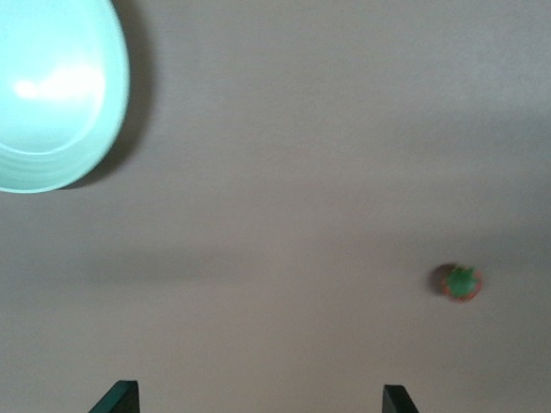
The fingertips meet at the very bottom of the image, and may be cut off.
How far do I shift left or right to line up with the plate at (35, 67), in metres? Left by 0.190 m.
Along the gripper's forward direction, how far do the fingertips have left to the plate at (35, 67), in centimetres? 17.8 cm.
